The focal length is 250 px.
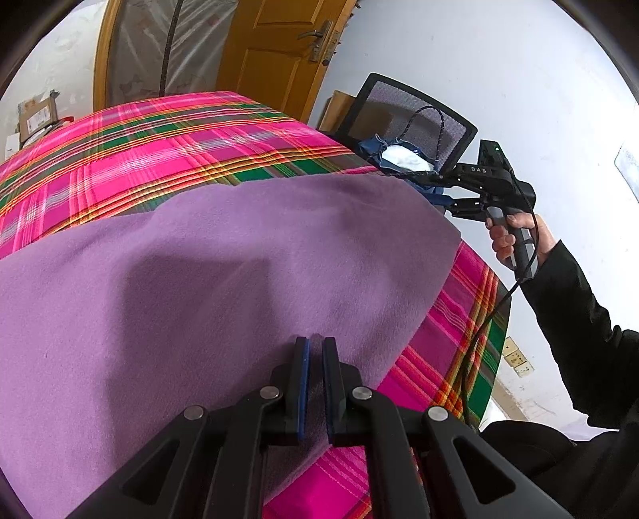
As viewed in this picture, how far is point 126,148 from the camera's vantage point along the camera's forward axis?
0.20m

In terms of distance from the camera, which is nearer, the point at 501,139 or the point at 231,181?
the point at 231,181

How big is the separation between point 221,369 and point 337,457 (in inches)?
2.93

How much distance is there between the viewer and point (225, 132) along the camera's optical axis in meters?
0.28

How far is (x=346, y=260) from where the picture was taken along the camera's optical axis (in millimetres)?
180

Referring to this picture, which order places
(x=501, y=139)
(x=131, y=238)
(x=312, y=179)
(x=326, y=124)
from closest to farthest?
(x=131, y=238)
(x=312, y=179)
(x=501, y=139)
(x=326, y=124)

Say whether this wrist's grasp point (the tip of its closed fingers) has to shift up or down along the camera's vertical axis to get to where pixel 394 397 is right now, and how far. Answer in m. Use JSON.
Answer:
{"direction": "down", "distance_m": 0.036}

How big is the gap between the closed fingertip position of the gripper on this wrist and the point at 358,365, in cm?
2.8

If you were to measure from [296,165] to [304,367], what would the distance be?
242 millimetres

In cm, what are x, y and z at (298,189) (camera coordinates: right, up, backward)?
(-1.6, 8.0, -20.5)

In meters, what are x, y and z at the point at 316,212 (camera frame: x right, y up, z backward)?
(-0.001, 0.056, -0.198)

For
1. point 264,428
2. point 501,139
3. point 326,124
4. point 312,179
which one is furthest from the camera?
point 326,124

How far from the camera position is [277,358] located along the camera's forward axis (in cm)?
12.0

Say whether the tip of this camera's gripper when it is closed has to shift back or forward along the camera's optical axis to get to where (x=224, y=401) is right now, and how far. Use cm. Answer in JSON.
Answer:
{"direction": "back", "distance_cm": 3.2}

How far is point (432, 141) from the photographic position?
65.5 centimetres

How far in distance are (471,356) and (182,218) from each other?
245mm

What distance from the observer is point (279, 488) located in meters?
0.08

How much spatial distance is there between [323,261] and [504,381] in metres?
1.26

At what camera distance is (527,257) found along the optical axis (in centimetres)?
23.2

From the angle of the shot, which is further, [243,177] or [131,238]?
[243,177]

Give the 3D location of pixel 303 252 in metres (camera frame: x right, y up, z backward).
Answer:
(-0.009, 0.019, -0.169)

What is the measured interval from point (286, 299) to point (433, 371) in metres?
0.11

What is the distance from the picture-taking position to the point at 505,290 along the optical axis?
260mm

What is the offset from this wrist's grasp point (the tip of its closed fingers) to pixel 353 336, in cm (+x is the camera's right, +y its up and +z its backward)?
(2.2, 0.1, -1.3)

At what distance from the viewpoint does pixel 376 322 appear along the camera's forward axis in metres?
0.15

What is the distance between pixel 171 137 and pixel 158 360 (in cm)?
29.3

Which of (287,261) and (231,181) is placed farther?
(231,181)
